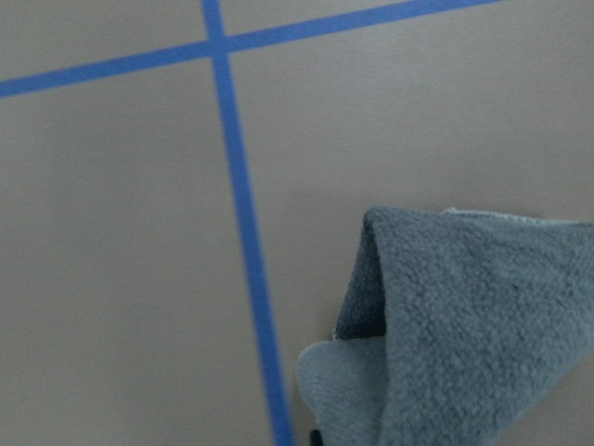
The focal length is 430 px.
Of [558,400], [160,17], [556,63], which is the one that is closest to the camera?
[558,400]

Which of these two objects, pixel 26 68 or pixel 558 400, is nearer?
pixel 558 400

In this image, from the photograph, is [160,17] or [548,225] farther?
[160,17]

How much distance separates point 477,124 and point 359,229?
0.082 meters

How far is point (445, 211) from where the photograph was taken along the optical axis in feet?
0.706

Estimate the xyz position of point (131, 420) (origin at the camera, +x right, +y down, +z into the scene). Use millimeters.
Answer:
(-82, 98, 212)

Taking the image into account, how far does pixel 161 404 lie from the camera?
0.695ft

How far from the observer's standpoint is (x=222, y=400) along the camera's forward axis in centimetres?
21.0

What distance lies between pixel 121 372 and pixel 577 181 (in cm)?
24.8

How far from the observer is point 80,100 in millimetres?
241

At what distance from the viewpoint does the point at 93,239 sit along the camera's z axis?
0.228m

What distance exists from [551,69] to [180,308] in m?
0.229

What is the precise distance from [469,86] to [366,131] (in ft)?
0.194

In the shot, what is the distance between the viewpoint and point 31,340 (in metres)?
0.222

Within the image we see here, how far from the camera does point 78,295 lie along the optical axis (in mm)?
224

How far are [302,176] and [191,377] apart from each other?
11.6cm

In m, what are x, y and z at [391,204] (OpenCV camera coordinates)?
(0.047, -0.009, 0.219)

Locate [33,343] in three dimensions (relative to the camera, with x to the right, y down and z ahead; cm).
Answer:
(-13.7, 6.3, 22.2)

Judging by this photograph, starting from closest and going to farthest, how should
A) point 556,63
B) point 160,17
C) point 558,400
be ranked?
point 558,400, point 556,63, point 160,17

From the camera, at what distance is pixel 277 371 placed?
21.0 centimetres

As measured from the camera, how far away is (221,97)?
0.771 ft

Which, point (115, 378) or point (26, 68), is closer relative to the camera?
point (115, 378)

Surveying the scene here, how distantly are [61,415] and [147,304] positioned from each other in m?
0.069
